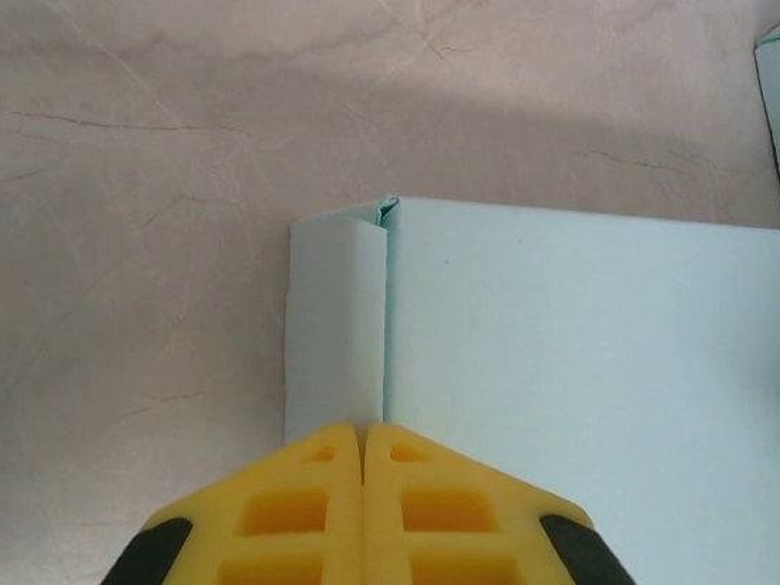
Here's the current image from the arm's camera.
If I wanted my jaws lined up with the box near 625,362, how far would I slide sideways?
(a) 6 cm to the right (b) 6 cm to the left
a
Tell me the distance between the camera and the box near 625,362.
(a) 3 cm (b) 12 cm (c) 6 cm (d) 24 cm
b
